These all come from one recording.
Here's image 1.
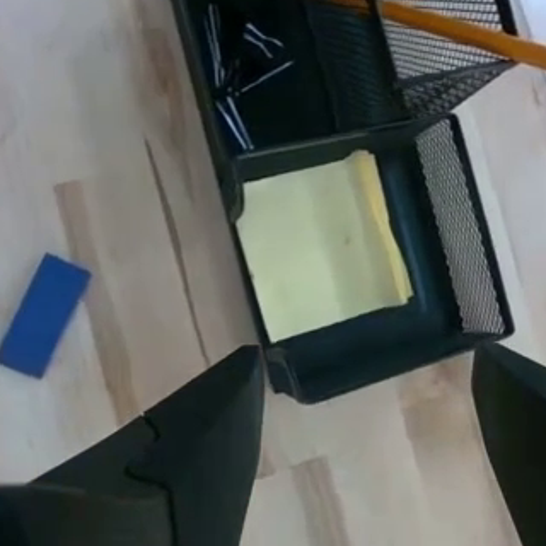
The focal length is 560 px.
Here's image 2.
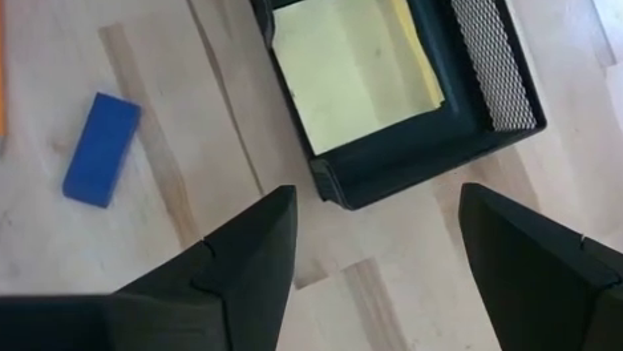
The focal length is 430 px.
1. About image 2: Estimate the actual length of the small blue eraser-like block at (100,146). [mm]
I'd guess 50mm.
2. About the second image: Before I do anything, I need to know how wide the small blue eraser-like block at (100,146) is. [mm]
Looks like 21mm.
